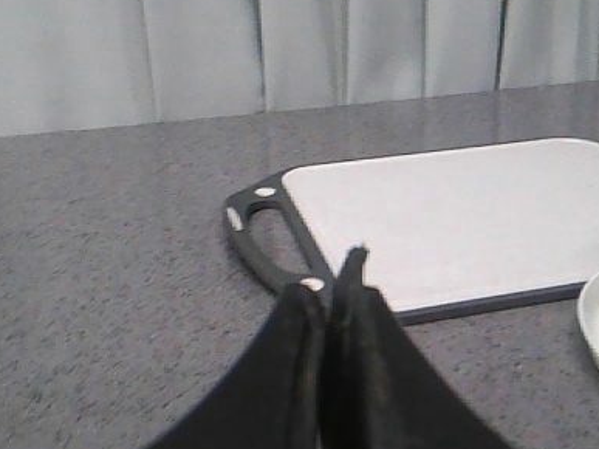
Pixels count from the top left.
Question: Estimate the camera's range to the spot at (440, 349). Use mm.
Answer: 420

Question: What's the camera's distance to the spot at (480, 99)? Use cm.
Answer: 82.9

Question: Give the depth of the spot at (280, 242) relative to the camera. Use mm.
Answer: 535

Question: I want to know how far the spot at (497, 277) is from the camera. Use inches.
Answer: 18.6

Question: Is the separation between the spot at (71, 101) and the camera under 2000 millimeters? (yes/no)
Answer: yes

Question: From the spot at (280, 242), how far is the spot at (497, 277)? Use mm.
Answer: 152

